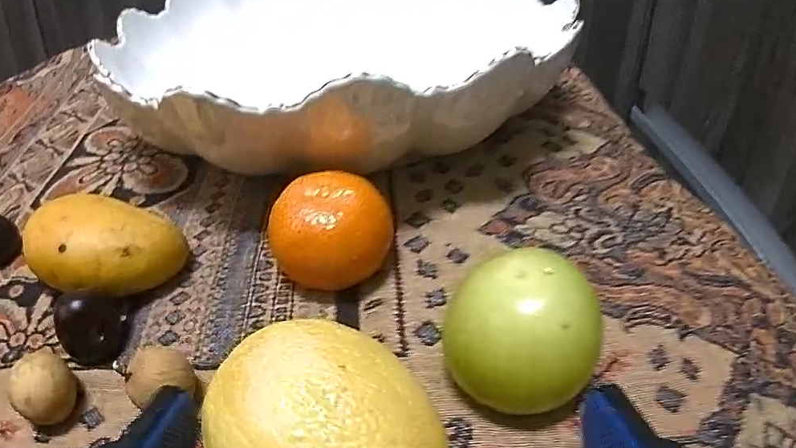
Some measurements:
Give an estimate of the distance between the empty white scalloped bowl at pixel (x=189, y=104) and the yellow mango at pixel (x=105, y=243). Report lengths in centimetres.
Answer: Looks like 5.9 cm.
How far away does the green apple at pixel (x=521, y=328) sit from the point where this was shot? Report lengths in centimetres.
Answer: About 12.2 cm from the camera.
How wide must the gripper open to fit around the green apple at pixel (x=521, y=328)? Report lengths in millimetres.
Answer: Something like 45 mm.
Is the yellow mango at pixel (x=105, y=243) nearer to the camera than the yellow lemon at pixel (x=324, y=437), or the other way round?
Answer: Looks like the yellow lemon.
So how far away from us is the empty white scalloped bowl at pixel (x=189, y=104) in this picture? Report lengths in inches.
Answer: The camera is 6.4 in from the empty white scalloped bowl at pixel (x=189, y=104).
